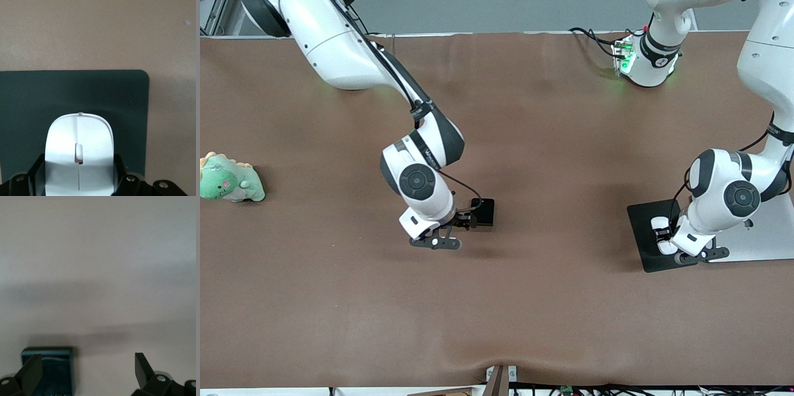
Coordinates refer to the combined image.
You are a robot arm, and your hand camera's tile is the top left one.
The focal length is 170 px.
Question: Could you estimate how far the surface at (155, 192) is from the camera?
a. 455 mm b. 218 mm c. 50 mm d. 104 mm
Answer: d. 104 mm

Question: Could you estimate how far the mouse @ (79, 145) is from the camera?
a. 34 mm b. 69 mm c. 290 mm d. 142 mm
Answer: d. 142 mm

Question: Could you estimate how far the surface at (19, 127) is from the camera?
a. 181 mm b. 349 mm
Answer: a. 181 mm

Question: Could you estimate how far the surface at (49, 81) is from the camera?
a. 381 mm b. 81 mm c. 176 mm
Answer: c. 176 mm

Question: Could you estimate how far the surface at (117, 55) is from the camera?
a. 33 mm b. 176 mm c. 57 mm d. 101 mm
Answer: b. 176 mm

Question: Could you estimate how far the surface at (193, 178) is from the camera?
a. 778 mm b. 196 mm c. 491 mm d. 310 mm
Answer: b. 196 mm

